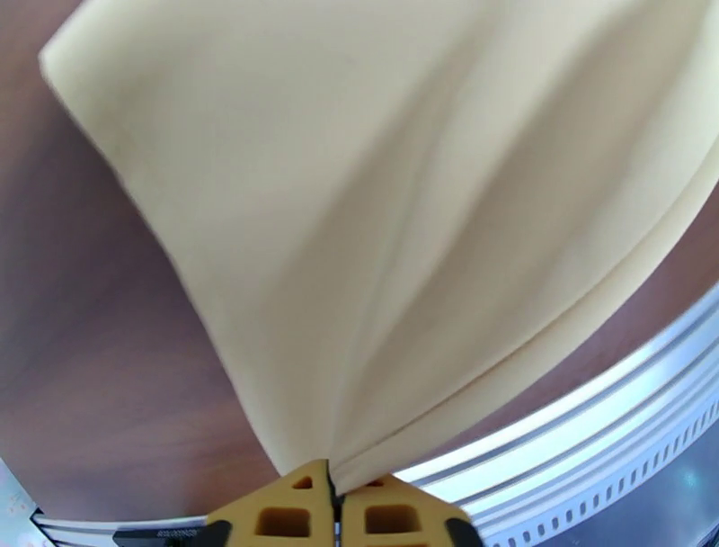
A card covers exactly one half of the image, right or left. Which half must it be if the aluminium rail at (575, 432) is hidden?
right
In the picture, is moving to the aluminium rail at (575, 432) from the centre a move away from or towards the left edge?
away from
